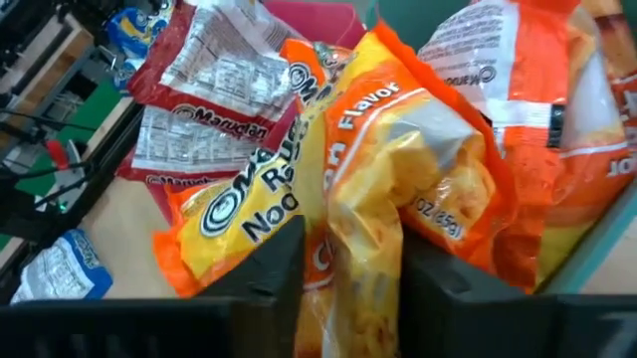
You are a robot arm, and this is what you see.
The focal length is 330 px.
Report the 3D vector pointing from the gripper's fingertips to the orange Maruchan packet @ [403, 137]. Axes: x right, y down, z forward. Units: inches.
[0.4, -1.1, -1.2]

